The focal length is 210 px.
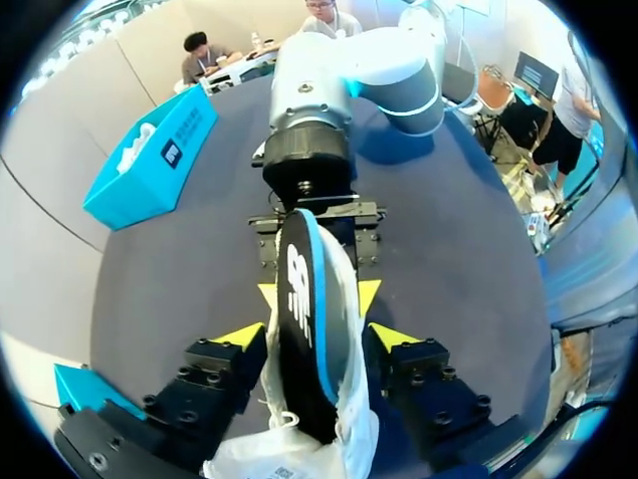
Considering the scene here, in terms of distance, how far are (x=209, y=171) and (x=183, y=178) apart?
6.8 cm

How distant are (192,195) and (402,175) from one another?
0.39 m

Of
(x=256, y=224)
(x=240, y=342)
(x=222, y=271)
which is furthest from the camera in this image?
(x=222, y=271)

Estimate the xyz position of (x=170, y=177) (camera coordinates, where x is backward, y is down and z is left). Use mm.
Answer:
(-346, -130, 305)

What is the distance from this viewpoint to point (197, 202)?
0.35 m

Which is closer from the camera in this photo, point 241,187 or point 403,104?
point 403,104

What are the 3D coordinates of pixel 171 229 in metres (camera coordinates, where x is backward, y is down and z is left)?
(-0.338, -0.021, 0.284)

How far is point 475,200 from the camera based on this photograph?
0.868 ft

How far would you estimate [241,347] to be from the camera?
82 millimetres

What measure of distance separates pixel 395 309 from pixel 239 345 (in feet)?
0.61

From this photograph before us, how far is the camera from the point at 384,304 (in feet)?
0.74

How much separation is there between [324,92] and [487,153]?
1.86 meters

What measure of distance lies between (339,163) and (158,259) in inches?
14.52

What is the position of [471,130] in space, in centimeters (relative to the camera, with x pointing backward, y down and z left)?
(-107.3, -78.9, -108.6)

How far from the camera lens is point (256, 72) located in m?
1.21

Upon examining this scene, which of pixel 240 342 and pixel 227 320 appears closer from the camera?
pixel 240 342

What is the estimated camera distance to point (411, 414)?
4.7 centimetres

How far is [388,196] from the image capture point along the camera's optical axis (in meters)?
0.29

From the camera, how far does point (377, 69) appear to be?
6.76 inches

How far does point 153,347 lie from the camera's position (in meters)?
0.23

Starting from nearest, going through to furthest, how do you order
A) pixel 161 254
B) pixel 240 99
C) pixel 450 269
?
pixel 450 269 < pixel 161 254 < pixel 240 99

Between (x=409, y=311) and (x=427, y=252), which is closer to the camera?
(x=409, y=311)

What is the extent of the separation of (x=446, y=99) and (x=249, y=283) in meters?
1.44
